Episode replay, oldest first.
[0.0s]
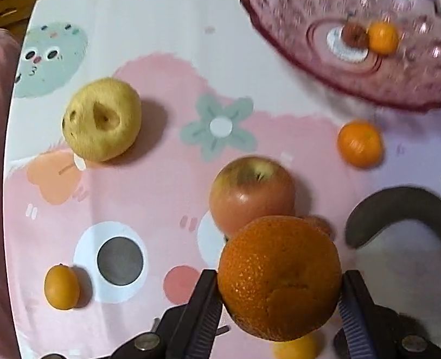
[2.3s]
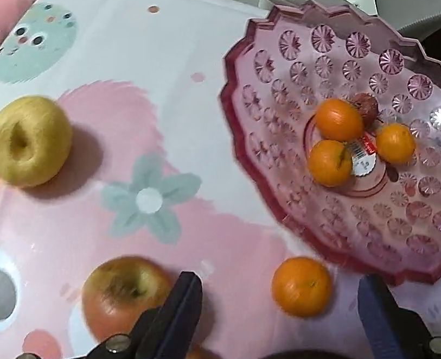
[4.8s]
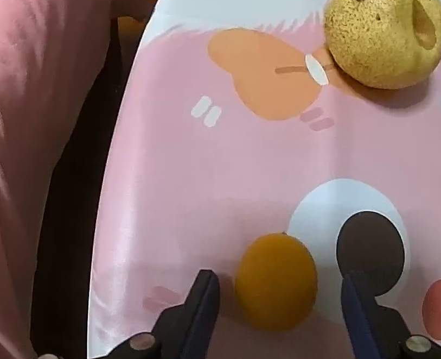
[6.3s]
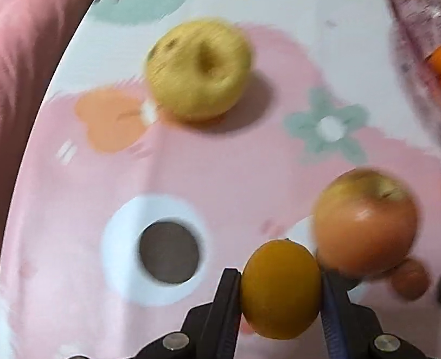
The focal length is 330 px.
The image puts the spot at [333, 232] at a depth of 17.4 cm.
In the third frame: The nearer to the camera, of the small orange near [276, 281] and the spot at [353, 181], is the small orange near [276, 281].
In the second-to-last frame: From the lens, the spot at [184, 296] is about 12.3 cm away.
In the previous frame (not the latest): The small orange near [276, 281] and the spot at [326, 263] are 3.9 cm apart.
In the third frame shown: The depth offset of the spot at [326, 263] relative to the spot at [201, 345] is 4.6 cm.
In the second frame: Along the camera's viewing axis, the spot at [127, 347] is 7.8 cm out.
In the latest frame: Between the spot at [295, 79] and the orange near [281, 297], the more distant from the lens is the spot at [295, 79].
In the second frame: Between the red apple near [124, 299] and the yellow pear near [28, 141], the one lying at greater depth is the yellow pear.
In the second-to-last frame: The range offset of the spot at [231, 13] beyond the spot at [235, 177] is 2.9 cm.
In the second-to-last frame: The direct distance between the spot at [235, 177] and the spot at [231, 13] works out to 9.6 cm.
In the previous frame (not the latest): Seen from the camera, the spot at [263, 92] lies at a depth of 15.7 cm.
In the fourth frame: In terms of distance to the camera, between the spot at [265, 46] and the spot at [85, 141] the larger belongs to the spot at [265, 46].
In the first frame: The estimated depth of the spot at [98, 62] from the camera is 33.4 cm.
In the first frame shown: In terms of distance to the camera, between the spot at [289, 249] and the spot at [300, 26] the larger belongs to the spot at [300, 26].
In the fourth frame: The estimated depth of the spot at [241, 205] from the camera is 21.6 cm.
